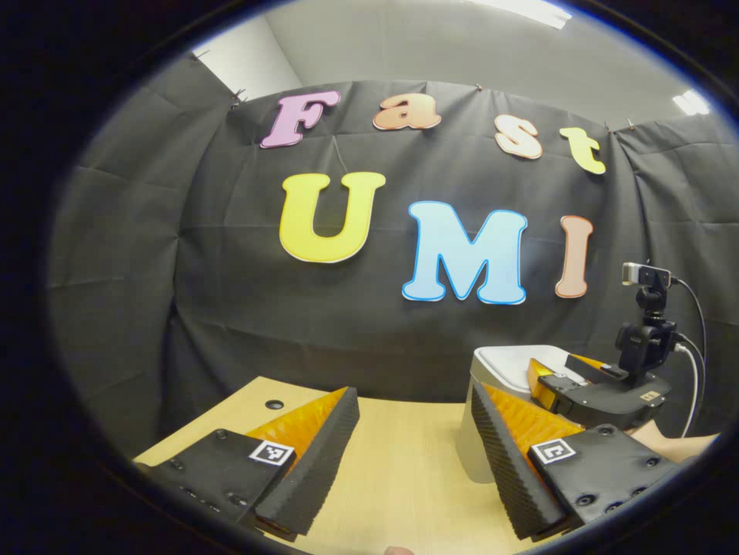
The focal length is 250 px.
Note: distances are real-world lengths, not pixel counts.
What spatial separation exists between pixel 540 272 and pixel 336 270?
0.675 metres

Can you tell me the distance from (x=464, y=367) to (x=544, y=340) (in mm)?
310

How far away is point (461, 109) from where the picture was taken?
2.350ft

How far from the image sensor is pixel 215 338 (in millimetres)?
838

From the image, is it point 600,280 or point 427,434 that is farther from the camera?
point 600,280

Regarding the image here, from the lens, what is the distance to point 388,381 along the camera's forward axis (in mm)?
747

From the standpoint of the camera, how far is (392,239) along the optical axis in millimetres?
748

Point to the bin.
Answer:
(494, 367)

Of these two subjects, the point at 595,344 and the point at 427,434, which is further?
the point at 595,344

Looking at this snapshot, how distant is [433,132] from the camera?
2.399 feet

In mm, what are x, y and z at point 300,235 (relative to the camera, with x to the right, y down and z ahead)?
(-230, -156, 785)

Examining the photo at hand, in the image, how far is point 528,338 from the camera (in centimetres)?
67.8

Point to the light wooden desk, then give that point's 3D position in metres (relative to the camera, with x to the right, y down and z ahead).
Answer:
(398, 470), at (0.040, 0.481, 0.382)

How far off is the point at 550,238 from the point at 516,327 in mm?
375

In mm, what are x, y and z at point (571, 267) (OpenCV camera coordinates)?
(700, -46, 651)

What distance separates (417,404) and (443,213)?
2.315 ft

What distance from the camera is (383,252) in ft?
2.464

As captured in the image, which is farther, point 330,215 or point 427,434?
point 330,215

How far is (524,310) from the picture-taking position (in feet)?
2.241
